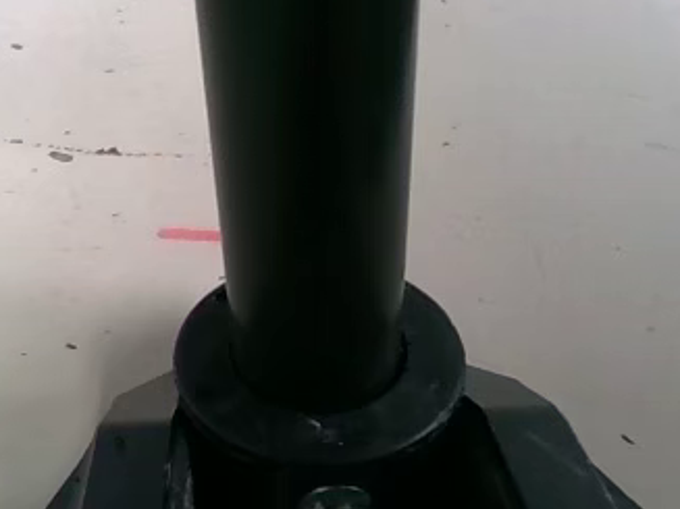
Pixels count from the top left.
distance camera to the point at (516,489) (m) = 0.068
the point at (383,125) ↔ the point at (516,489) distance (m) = 0.031
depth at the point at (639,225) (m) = 0.139
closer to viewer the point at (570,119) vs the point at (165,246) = point at (165,246)
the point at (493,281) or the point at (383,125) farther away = point at (493,281)
